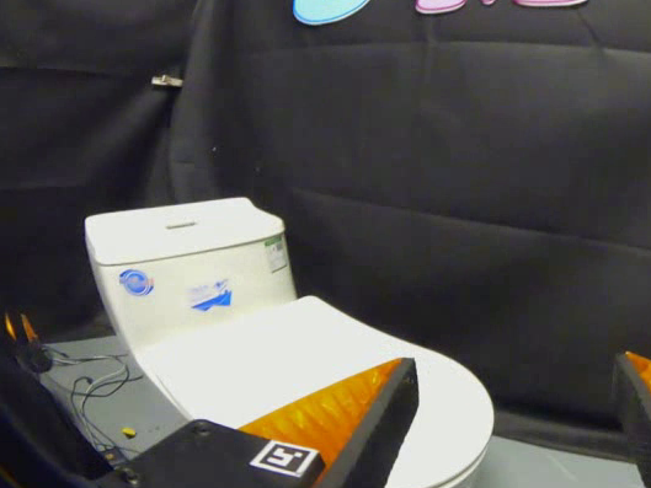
Prompt: How much distance separates the camera from the white toilet at (214,314)? [mm] Leave out the unit.
Response: 685

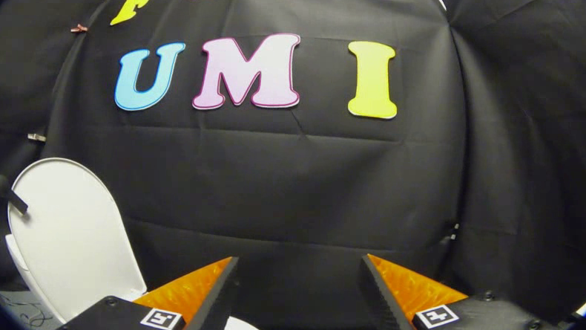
Prompt: How much distance separates the camera from the point at (119,39)? [mm] Leave out the unit.
Response: 855

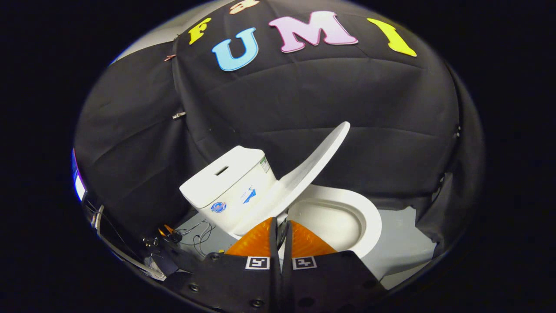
Prompt: How much distance separates the camera from the point at (274,101)? [mm] Leave out the unit.
Response: 663

